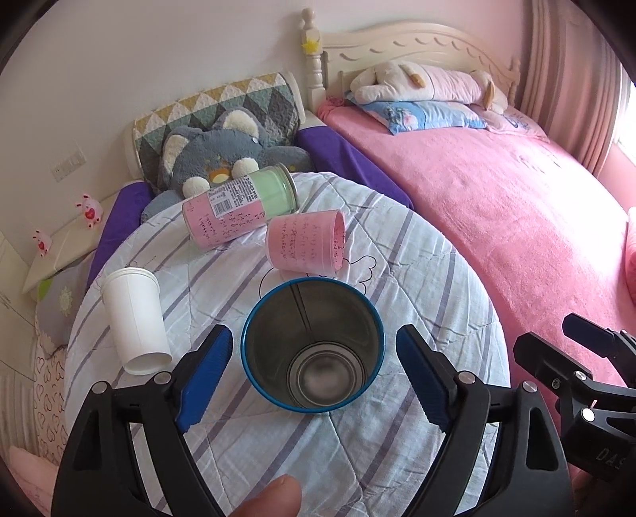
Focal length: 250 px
What's the distance from my viewpoint to the patterned pillow located at 222,103 in meters?
about 0.754 m
Quick one: depth of the grey plush toy located at 226,155 in meters?
about 0.733 m
Which is the more faraway one, the white paper cup located at 135,318 or the blue cup located at 313,350?
the white paper cup
depth from camera for the pink bed located at 497,207
(in meters)
about 0.518 m
